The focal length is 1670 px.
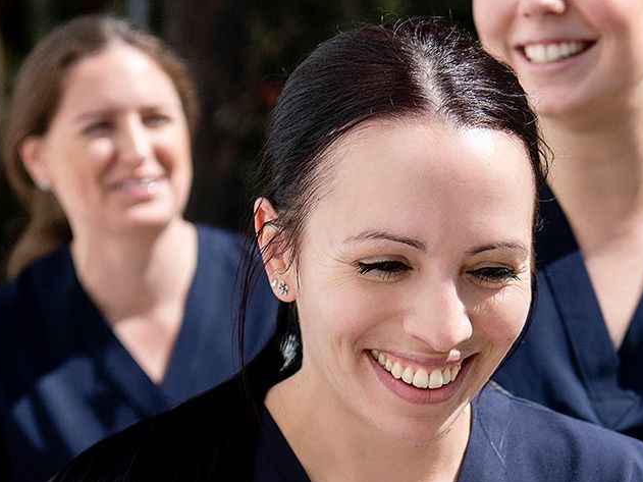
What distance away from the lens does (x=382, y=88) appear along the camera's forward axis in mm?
1543

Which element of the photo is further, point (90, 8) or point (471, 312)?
point (90, 8)

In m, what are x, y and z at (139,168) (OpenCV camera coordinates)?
(-0.28, -0.11, 2.59)

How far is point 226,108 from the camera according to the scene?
6.67 meters

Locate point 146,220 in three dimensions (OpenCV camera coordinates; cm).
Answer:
(-27, -3, 256)

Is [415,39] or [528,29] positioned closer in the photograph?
[415,39]

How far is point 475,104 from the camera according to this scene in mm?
1534

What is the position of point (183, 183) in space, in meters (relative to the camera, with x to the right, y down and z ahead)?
(-0.22, -0.09, 2.67)

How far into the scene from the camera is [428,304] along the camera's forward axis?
4.83ft

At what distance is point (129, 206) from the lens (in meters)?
2.56

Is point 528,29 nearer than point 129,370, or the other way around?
point 528,29

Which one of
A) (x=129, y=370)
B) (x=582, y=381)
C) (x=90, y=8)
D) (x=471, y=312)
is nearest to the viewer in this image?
(x=471, y=312)

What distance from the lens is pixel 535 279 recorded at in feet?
5.79

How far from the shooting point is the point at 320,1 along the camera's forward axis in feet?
25.6

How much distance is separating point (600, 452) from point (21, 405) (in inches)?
40.7

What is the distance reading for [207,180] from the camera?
6.73 metres

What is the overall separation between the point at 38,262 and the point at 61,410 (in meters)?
0.31

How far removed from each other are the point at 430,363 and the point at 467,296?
0.22 ft

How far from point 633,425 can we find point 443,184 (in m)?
0.56

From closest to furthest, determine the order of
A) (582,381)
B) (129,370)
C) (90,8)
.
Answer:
(582,381) < (129,370) < (90,8)

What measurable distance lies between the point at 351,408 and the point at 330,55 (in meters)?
0.34

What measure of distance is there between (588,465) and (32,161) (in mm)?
1450

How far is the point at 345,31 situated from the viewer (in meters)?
1.68
